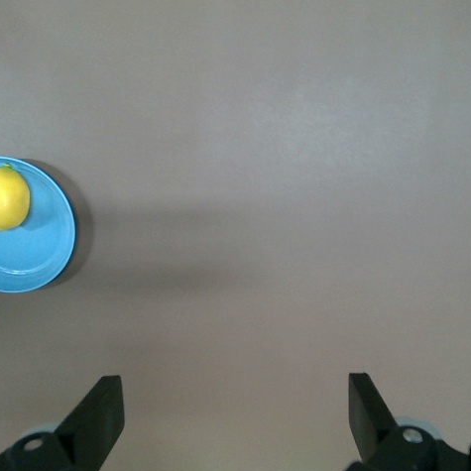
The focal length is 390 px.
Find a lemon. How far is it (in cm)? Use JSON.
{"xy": [3, 193], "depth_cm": 50.3}
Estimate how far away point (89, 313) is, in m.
0.60
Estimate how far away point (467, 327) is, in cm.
61.6
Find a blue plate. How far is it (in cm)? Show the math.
Pixel: (18, 260)
Edges: (8, 158), (8, 292)
Span in the image = 292 - 158 = 134 px
Actual span: about 19.5 cm
Distance from the camera = focal length * actual span / span in the image = 390 * 19.5 / 134 = 56.8 cm
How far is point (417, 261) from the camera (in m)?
0.59
